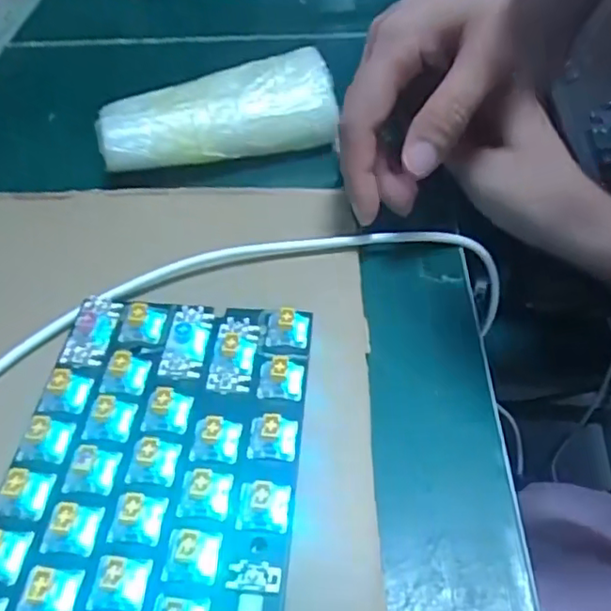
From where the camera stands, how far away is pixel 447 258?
283mm

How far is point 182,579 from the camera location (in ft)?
0.579

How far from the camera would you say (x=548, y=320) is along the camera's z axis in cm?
60.7

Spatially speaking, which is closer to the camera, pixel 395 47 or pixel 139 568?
pixel 139 568

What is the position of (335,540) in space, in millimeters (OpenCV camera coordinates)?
(10, 77, 198)

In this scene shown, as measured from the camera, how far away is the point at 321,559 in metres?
0.194

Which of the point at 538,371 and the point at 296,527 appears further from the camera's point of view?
the point at 538,371

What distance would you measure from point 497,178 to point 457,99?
0.162ft

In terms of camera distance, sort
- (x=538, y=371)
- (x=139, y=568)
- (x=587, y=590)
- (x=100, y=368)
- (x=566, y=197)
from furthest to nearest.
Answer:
(x=538, y=371) > (x=587, y=590) > (x=566, y=197) > (x=100, y=368) > (x=139, y=568)

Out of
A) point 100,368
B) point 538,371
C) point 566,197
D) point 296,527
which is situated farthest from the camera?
point 538,371

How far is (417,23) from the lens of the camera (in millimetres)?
243

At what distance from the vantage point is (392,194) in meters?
0.284

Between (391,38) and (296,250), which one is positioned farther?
(296,250)

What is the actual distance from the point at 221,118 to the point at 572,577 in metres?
0.337

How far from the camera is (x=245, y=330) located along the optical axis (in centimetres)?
23.8

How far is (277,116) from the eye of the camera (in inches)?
12.82

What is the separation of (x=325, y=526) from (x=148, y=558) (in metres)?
0.057

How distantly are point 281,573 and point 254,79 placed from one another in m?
0.256

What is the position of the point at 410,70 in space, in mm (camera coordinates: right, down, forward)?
(43, -96, 246)

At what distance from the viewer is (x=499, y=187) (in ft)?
0.896

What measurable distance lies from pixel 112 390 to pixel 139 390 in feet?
0.034

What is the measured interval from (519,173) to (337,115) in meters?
0.110

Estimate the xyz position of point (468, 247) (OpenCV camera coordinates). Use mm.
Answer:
(77, -27, 287)
